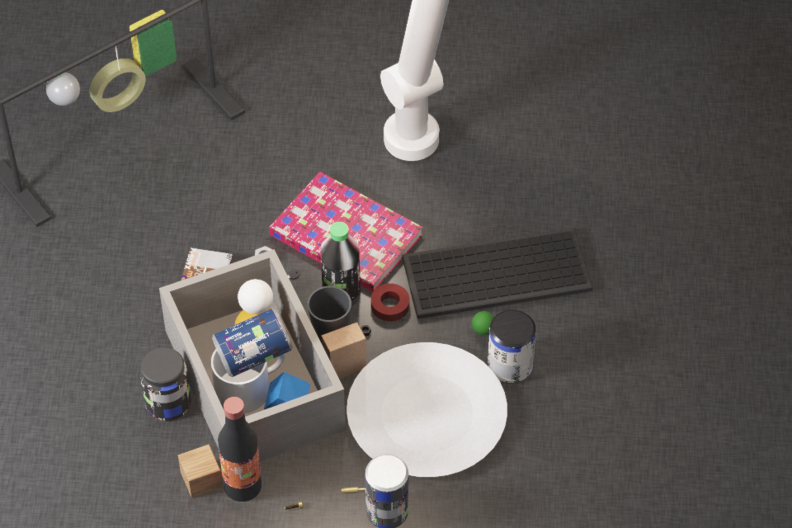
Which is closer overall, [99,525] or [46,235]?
[99,525]

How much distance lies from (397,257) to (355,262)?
0.14m

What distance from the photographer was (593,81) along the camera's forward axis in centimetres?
390.7

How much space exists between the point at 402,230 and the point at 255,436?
556mm

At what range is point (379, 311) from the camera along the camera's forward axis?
11.726 feet

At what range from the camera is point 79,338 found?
11.697ft

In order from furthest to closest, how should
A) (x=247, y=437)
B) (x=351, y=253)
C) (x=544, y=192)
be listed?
(x=544, y=192) > (x=351, y=253) > (x=247, y=437)

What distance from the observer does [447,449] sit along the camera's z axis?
11.251 feet

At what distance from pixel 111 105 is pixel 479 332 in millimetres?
773

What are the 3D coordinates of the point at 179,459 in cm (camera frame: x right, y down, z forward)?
(-34.0, 30.8, 336.9)

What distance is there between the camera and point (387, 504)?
3.28 meters

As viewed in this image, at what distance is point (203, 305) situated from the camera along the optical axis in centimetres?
354.1

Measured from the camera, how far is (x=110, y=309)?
141.76 inches

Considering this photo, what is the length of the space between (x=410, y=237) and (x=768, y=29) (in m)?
0.83

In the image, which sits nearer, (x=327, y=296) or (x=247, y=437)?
(x=247, y=437)

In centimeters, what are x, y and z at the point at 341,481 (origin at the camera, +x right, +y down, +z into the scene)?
(-8.6, 34.4, 339.9)

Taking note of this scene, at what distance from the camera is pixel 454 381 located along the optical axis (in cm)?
350.7

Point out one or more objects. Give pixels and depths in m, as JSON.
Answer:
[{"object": "can", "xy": [252, 342], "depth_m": 3.372}, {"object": "plate", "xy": [427, 408], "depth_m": 3.476}]
